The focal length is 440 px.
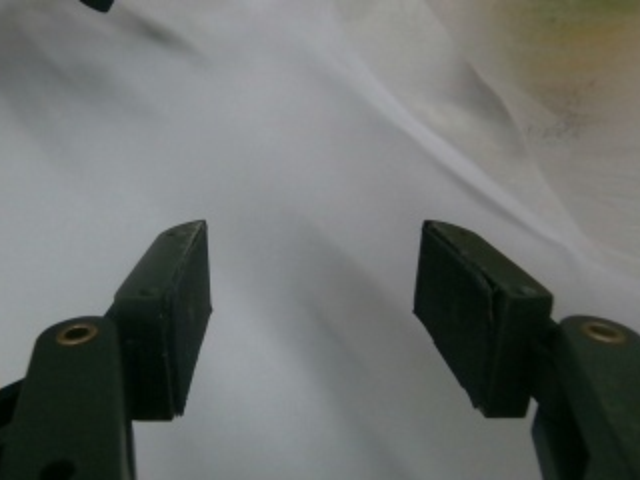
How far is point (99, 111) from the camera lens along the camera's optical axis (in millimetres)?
232

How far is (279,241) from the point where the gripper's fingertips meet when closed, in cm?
7.0

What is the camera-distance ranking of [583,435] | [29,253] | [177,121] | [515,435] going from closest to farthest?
1. [583,435]
2. [515,435]
3. [29,253]
4. [177,121]

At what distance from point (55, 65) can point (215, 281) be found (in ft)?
0.647

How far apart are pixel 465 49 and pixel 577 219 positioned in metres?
0.108

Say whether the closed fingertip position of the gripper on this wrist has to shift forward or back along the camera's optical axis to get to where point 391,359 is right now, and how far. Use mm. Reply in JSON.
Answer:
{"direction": "forward", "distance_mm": 39}

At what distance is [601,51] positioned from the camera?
0.214m

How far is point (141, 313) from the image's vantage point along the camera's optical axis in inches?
2.66

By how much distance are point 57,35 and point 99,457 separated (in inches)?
12.62

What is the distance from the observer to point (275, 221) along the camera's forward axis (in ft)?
0.607

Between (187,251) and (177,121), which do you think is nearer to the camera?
(187,251)

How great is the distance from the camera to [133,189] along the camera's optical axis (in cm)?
20.1

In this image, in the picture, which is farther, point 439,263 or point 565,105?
point 565,105

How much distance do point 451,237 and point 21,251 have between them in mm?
191

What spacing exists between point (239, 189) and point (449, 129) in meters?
0.098

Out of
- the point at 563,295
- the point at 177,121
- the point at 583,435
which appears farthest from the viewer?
the point at 177,121

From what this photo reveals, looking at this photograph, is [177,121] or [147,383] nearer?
[147,383]

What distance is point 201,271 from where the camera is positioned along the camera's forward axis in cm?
9.3

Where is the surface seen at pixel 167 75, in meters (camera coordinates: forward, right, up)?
(0.242, -0.088, 0.094)

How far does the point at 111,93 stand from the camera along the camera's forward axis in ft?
0.785

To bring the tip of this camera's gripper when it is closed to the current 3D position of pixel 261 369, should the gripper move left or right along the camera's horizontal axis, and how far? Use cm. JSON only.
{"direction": "left", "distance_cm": 2.2}

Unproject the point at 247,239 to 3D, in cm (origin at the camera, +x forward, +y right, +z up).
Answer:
(18.2, -3.1, 0.0)

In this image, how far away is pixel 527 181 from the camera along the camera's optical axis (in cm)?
18.1

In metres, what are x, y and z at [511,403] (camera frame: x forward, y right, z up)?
(0.078, 0.033, -0.028)

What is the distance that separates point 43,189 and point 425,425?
20.3 centimetres

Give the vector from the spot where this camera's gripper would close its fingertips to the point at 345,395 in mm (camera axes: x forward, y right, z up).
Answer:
(34, 7, -46)

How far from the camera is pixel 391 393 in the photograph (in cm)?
14.6
